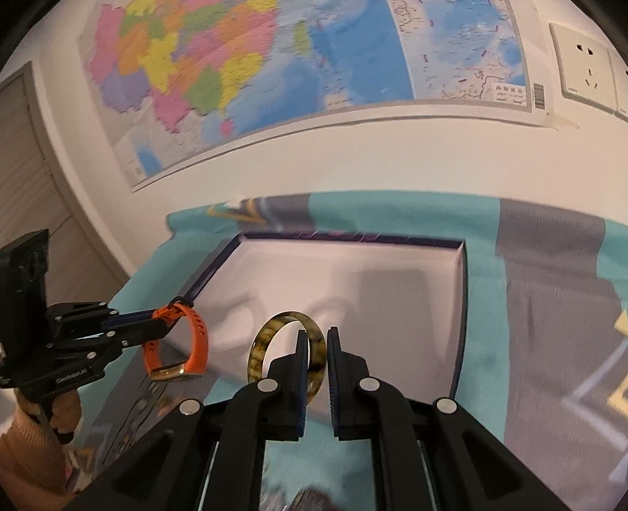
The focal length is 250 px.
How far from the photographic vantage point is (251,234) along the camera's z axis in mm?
347

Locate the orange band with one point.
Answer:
(199, 343)

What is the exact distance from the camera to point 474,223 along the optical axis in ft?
0.819

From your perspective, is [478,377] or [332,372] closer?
[332,372]

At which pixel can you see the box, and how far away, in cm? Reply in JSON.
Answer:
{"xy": [460, 320], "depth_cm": 16.7}

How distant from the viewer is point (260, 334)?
154mm

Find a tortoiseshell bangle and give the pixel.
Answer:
(265, 343)

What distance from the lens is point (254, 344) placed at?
15.3cm

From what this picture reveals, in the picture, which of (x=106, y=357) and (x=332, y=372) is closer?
(x=332, y=372)

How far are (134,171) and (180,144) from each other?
11.10 inches

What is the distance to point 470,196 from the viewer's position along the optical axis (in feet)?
0.818

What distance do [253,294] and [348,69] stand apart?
28.6 cm

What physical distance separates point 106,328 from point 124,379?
0.175 metres

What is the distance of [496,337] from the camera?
0.158 m

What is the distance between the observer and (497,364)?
0.142m

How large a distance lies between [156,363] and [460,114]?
0.372m

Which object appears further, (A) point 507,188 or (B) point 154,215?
(B) point 154,215

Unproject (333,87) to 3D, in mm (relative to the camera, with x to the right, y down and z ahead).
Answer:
(22, -198, 247)

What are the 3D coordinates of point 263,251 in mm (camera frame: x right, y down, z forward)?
(-71, -6, 349)

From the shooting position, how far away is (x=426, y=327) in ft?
0.630

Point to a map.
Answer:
(273, 54)
